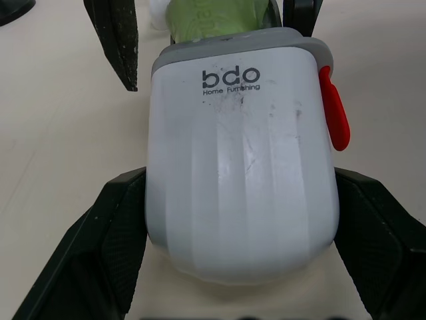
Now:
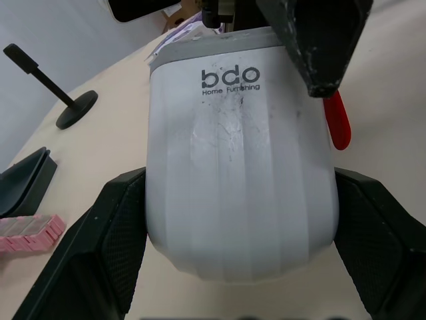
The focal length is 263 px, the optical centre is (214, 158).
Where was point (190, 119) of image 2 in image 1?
moved
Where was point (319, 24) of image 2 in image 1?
out of view
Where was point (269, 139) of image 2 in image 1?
moved
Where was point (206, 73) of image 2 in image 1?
moved
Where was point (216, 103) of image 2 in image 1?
moved
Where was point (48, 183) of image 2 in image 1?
out of view
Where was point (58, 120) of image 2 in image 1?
out of view
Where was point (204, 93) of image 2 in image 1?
moved
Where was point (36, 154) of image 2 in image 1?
out of view
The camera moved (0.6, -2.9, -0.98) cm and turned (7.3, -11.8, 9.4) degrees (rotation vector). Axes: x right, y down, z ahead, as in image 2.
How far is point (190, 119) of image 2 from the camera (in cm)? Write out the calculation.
In image 1: it moved, so can't triangulate
Estimated depth ≈ 7.9 cm
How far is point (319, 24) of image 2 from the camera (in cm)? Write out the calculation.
In image 1: out of view, so can't triangulate
Estimated depth ≈ 5.6 cm
